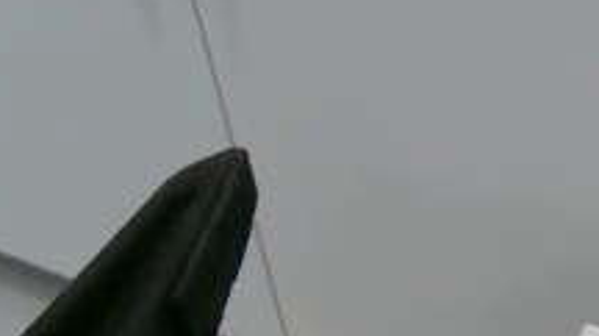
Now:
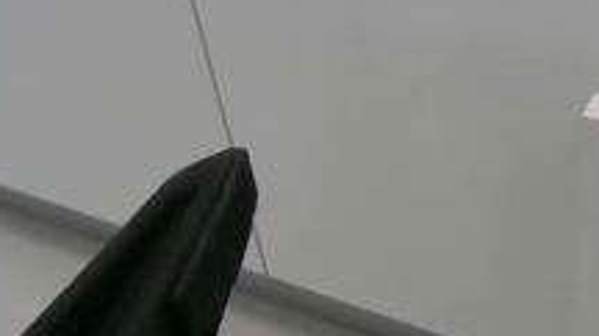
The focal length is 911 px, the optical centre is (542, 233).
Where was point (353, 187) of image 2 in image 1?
[372, 299]
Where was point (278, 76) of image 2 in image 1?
[306, 206]
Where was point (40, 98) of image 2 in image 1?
[85, 205]
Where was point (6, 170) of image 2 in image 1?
[50, 260]
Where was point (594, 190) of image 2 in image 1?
out of view
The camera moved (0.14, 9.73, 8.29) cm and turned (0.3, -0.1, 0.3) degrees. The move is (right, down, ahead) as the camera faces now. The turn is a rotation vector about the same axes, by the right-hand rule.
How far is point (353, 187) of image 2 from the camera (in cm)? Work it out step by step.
Same point in image 1: (372, 299)
Lens distortion: small
Without the rotation = (372, 299) rotated by (-0.3, 0.1, -0.3) degrees = (374, 305)
Shift in y = 305 - 187 = 118 px
Pixels from centre = 305 - 233 = 72 px
Depth = (focal length * move down - pixels from centre * move ahead) / shift = (911 * 9.73 - 72 * 8.29) / 118 = (8864.03 - 596.88) / 118 = 8267.15 / 118 = 70.1 cm
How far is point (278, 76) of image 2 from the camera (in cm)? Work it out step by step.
Same point in image 1: (306, 206)
Lens distortion: small
Without the rotation = (306, 206) rotated by (-0.3, 0.1, -0.3) degrees = (308, 212)
Shift in y = 212 - 76 = 136 px
Pixels from centre = 212 - 233 = -21 px
Depth = (focal length * move down - pixels from centre * move ahead) / shift = (911 * 9.73 - (-21) * 8.29) / 136 = (8864.03 - (-174.09)) / 136 = 9038.12 / 136 = 66.5 cm
